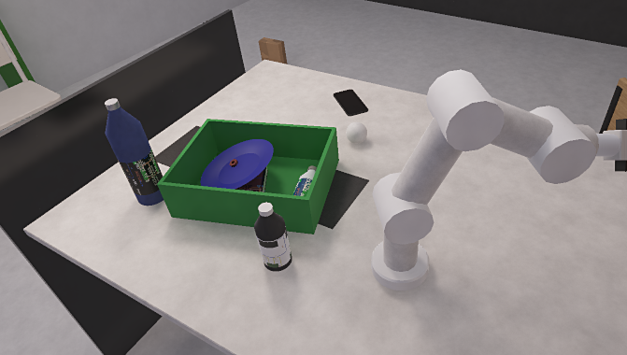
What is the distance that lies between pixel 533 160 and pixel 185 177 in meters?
0.890

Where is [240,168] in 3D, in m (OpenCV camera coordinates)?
(-0.203, -0.025, 1.280)

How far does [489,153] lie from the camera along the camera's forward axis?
1316 millimetres

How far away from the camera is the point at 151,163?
123.5cm

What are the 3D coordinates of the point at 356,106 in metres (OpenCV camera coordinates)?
(0.149, -0.244, 1.564)

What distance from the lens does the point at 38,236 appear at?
1247 mm

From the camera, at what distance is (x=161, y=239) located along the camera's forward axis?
119.1 centimetres

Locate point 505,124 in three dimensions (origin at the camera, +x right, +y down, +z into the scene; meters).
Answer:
(0.324, -0.089, 0.752)

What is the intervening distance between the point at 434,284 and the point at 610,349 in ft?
1.139

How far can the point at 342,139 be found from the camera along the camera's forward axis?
144.2cm

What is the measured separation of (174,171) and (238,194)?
221mm

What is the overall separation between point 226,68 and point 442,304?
1.397m

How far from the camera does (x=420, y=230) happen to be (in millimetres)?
884

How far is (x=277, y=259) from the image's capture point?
1.044 meters

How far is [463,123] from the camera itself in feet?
2.391

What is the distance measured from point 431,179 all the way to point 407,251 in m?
0.198

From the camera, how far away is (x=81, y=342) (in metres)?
2.017
